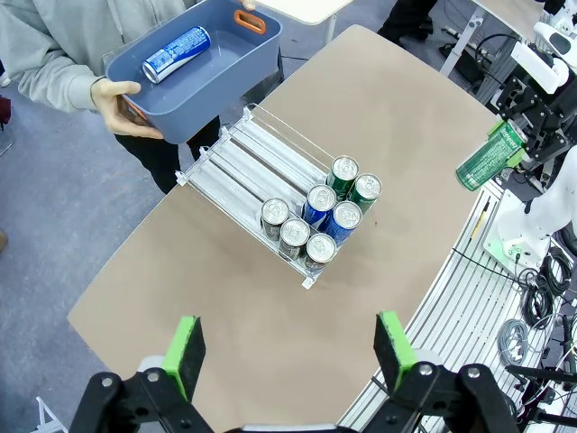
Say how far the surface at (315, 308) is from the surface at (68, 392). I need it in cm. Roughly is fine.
Just about 153 centimeters.
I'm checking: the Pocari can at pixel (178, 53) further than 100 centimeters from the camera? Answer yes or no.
no
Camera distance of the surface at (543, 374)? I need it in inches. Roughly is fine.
21 inches from the camera.
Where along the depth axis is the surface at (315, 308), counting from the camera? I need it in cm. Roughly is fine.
Somewhere near 64 centimeters.
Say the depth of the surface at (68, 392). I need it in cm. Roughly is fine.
It's about 124 centimeters away.
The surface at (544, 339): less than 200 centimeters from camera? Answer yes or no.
yes
